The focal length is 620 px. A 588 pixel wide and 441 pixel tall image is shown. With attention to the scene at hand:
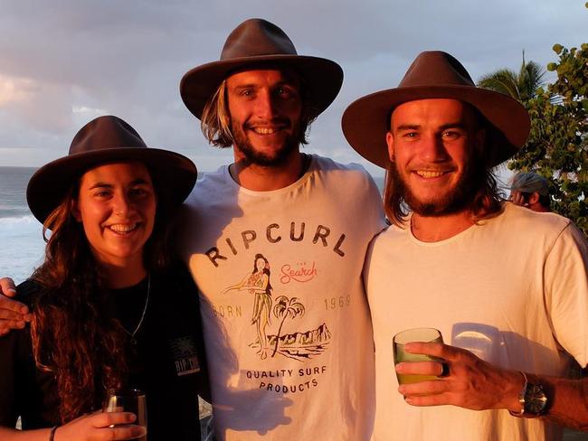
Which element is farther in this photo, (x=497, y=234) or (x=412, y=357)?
(x=497, y=234)

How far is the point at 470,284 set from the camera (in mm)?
2812

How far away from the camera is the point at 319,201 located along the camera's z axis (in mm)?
3631

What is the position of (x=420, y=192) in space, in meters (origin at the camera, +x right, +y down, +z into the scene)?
(0.61, -0.14, 3.01)

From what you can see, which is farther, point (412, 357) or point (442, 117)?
point (442, 117)

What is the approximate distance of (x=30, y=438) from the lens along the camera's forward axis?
102 inches

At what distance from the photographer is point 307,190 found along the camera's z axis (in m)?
3.67

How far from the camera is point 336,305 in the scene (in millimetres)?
3471

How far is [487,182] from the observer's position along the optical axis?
3125mm

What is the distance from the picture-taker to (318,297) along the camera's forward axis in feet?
11.3

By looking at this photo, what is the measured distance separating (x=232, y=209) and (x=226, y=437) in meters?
1.28

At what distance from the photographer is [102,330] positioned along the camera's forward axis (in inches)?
116

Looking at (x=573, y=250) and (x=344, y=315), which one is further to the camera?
(x=344, y=315)

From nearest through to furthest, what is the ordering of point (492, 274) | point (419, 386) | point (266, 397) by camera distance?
1. point (419, 386)
2. point (492, 274)
3. point (266, 397)

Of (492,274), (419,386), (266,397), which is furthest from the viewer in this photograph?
(266,397)

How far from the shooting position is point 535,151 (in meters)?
13.8

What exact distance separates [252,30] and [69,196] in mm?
1486

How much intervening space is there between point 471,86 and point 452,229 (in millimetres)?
689

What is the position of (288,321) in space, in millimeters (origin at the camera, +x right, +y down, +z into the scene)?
(-32, 550, 3402)

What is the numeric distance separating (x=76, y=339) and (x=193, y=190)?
1.32 m

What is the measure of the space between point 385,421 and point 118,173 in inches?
70.5

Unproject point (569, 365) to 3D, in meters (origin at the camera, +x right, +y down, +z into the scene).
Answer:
(1.27, 0.67, 2.87)

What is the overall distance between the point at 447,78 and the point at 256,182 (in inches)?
49.9
